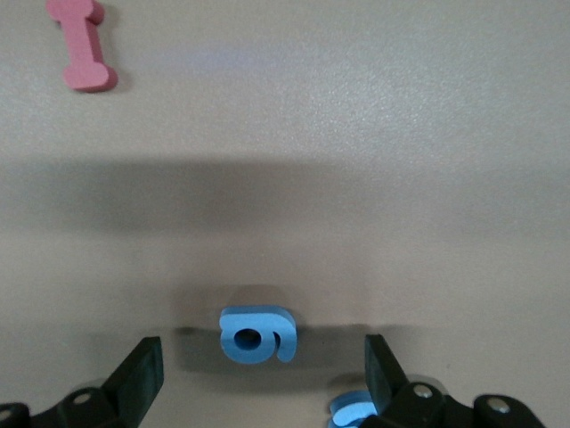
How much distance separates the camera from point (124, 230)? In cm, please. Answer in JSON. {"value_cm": 14.3}
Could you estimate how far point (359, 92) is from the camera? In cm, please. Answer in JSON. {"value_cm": 13.4}
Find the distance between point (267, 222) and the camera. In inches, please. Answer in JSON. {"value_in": 5.6}
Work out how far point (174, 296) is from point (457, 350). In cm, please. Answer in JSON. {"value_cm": 12.8}
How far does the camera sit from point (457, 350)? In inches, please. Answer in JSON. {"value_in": 6.0}
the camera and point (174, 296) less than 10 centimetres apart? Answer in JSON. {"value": false}
